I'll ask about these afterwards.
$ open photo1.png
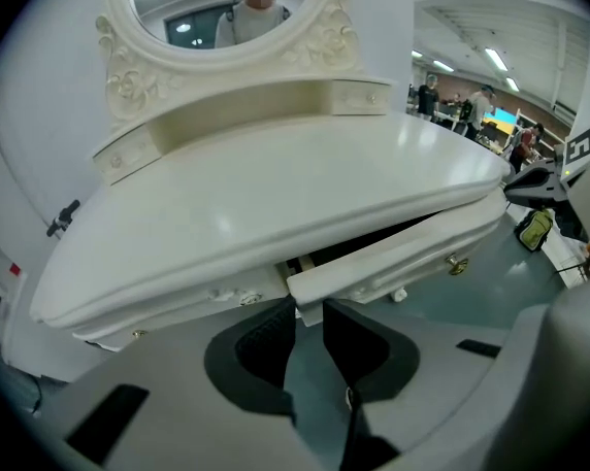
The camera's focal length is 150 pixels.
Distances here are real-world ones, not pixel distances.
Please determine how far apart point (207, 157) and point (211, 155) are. 0.007 meters
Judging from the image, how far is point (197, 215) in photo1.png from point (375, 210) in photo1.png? 0.131 meters
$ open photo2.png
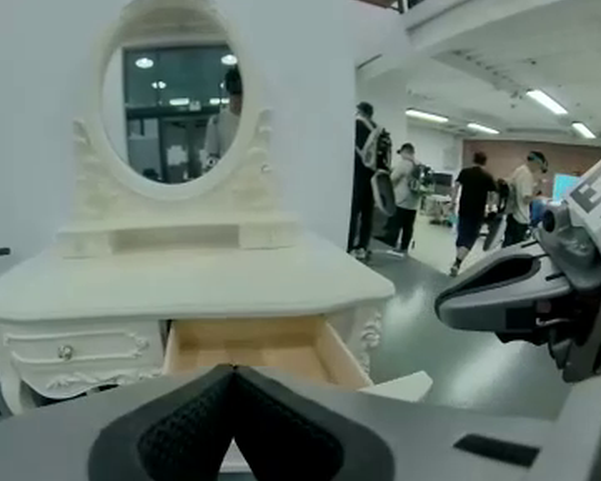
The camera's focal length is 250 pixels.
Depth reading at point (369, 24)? 2.565 meters
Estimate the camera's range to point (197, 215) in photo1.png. 0.112 meters
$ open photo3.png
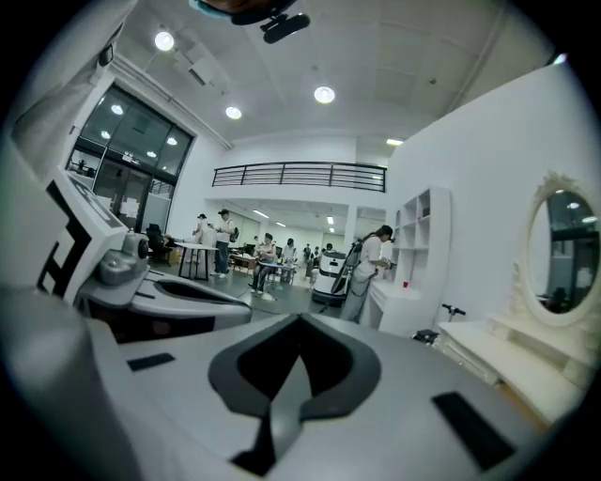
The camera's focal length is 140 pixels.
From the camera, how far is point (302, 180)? 3.832 meters
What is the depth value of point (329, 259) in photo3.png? 2.623 meters
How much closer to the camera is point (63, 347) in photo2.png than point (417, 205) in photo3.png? 1.021 meters
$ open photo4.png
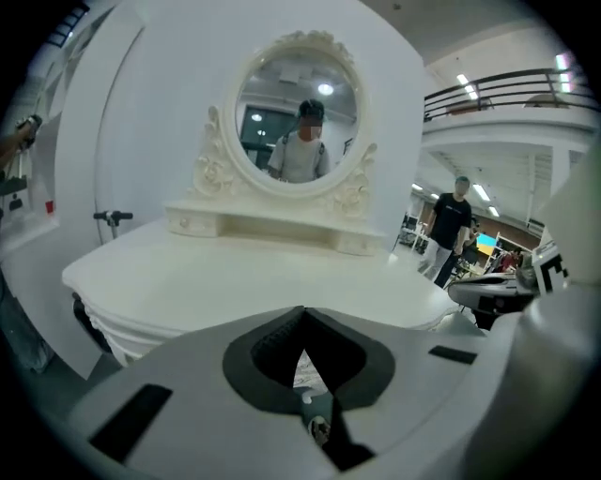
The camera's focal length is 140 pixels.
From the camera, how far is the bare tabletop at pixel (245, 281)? 0.247 meters
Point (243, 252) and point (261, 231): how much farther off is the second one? 0.141 meters
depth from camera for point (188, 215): 0.325 meters
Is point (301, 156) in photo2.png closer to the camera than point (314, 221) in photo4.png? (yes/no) No
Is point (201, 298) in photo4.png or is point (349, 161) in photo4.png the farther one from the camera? Point (349, 161) in photo4.png
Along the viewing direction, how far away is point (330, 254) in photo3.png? 2.648 meters
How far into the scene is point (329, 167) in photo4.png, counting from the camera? 0.485 meters
